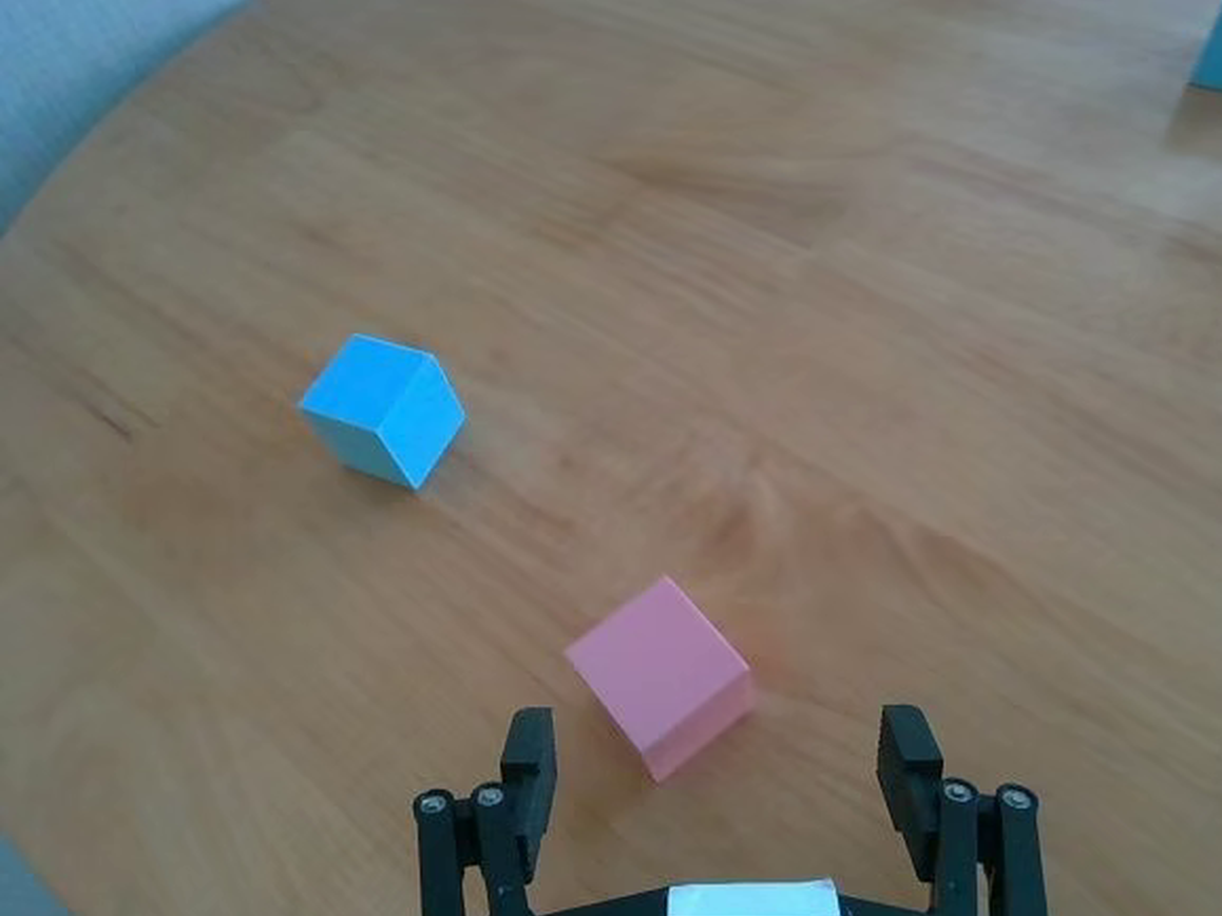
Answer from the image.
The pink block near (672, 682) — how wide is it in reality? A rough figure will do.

approx. 3 cm

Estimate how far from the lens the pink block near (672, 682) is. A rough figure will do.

approx. 18 cm

